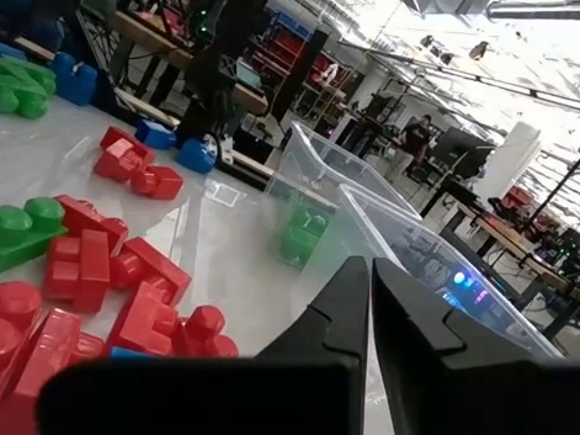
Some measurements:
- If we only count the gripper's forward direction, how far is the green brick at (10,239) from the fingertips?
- The green brick at (10,239): 6.4 in.
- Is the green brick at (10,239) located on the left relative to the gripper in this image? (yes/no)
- Yes.
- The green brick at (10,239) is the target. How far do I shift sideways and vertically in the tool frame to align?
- It's 9.3 in left and 2.4 in down.
